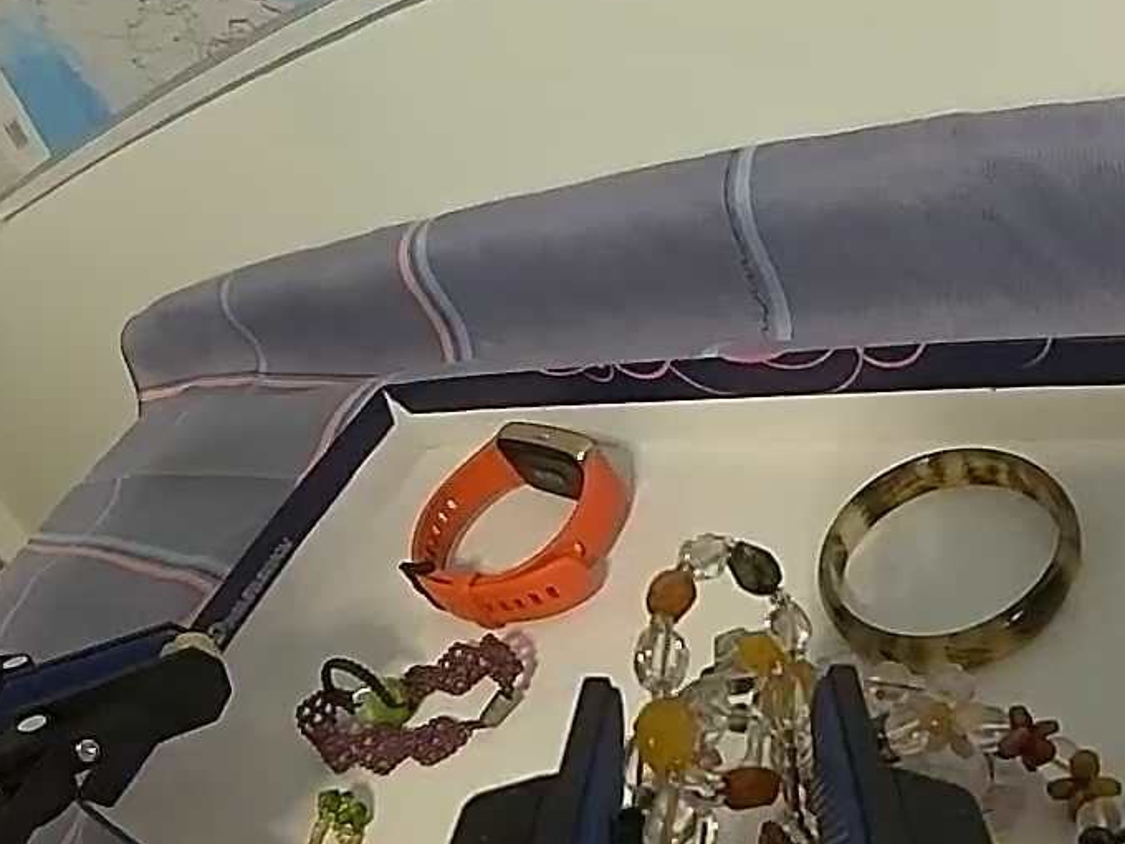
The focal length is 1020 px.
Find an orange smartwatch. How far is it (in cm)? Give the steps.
Location: (543, 459)
Edge pixels: (479, 622), (559, 429)
Apparent size = sqrt((559 - 479)^2 + (622 - 429)^2) = 209 px
True size ≈ 6.1 cm
Distance from the camera = focal length * true size / apparent size = 1020 * 6.1 / 209 = 29.8 cm
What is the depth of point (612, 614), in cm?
26.5
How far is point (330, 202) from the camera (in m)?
0.47
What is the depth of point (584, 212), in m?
0.38
